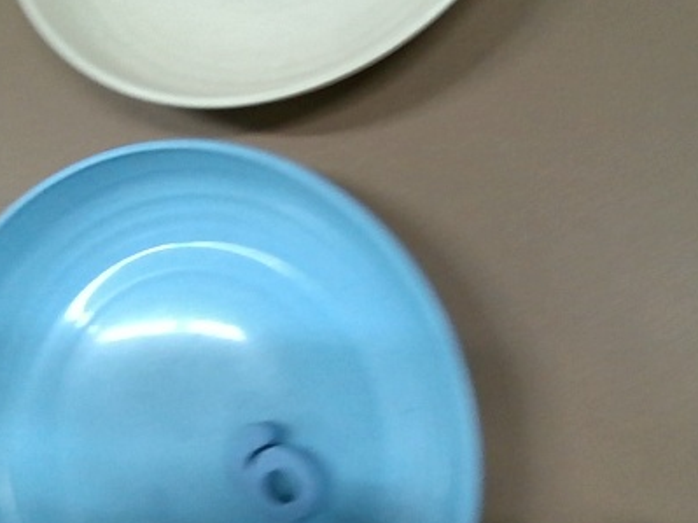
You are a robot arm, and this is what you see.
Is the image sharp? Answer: No, the image is somewhat blurry.
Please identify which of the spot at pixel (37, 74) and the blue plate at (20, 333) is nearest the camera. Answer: blue plate at (20, 333)
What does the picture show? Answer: A blue plate holding a small bluish-purple object with a ring-shaped part sits on a brown surface, with part of a whitish plate above it.
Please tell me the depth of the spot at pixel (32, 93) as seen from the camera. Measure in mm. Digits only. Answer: 270
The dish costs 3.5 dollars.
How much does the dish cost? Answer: The dish costs 3.5 dollars.
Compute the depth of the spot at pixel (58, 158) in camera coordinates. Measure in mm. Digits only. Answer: 260
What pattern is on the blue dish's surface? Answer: Faint concentric rings
